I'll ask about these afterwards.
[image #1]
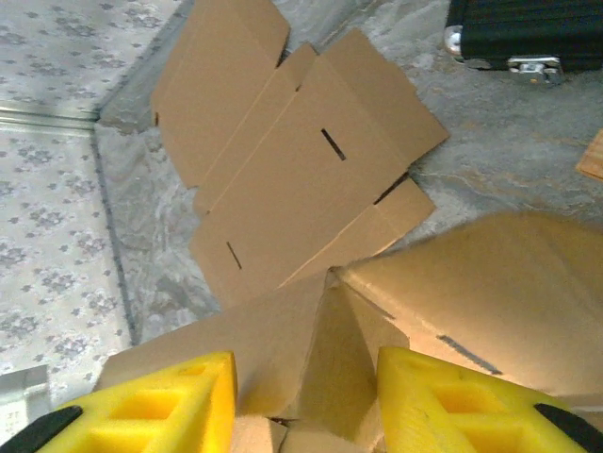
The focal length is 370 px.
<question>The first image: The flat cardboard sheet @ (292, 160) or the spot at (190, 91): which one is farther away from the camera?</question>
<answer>the spot at (190, 91)</answer>
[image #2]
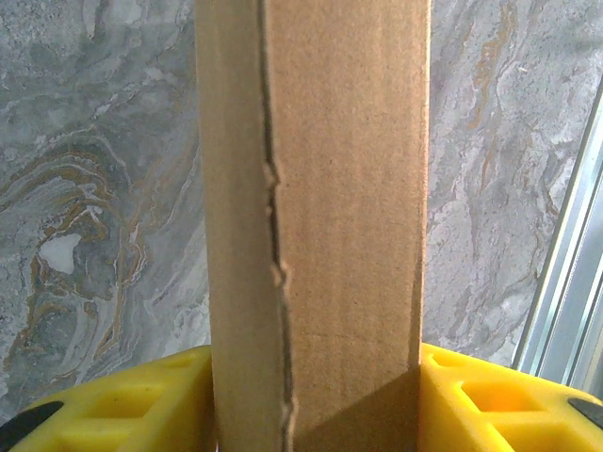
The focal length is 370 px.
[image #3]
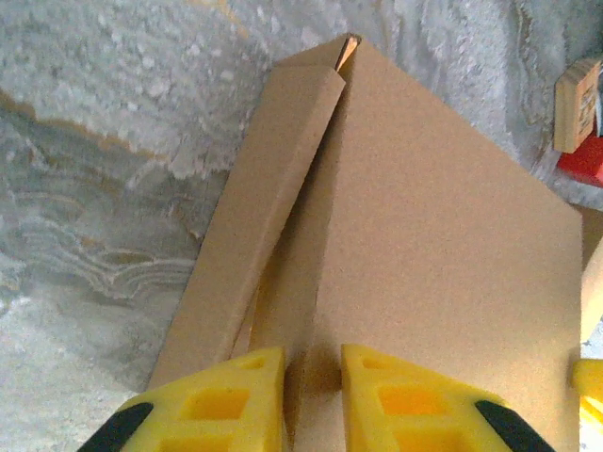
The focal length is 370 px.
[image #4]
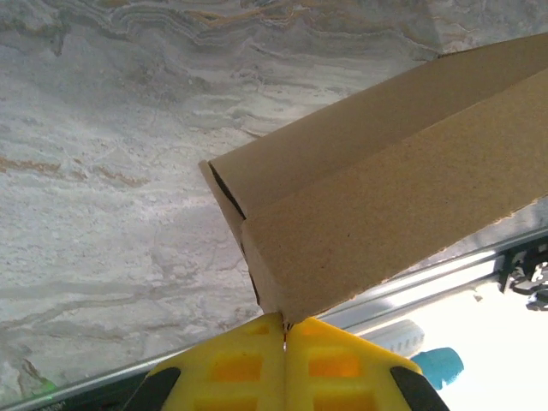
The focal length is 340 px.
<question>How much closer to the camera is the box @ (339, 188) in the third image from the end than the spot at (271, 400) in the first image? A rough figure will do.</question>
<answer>0.03 metres</answer>
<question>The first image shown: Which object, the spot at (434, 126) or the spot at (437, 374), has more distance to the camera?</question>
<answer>the spot at (434, 126)</answer>
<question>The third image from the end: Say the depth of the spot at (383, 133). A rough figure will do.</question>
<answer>0.06 metres</answer>
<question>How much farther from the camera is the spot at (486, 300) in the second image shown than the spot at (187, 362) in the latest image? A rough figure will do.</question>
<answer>0.18 metres</answer>
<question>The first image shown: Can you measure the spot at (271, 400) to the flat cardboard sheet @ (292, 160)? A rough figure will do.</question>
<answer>0.31 metres</answer>
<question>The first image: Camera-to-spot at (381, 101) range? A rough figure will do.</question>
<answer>0.31 metres</answer>
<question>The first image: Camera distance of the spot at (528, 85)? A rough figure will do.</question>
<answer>0.25 metres</answer>
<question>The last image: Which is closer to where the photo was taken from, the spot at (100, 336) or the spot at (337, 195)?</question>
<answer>the spot at (337, 195)</answer>
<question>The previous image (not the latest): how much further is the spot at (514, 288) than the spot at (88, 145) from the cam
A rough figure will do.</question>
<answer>0.05 metres</answer>
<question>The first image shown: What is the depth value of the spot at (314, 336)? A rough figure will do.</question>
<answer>0.10 metres</answer>
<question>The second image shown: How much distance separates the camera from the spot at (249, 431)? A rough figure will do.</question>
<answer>0.07 metres</answer>
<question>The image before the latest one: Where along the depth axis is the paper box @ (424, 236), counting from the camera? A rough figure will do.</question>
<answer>0.12 metres</answer>
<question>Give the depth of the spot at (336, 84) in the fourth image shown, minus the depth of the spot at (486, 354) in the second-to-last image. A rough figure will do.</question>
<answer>0.10 metres</answer>
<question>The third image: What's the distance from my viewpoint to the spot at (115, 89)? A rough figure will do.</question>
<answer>0.10 metres</answer>
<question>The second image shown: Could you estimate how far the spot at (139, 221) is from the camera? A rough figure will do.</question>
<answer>0.20 metres</answer>
